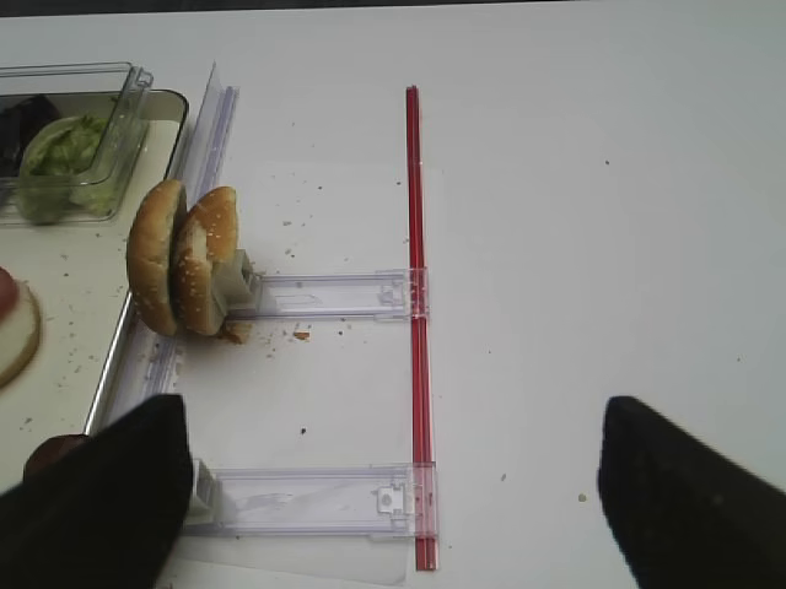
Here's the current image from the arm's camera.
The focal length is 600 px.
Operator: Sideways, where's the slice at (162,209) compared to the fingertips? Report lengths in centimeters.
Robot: Left: 12.2 centimeters
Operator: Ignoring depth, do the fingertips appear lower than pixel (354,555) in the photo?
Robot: No
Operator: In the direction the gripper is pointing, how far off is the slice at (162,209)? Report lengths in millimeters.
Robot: 211 millimeters
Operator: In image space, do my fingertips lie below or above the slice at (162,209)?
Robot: Below
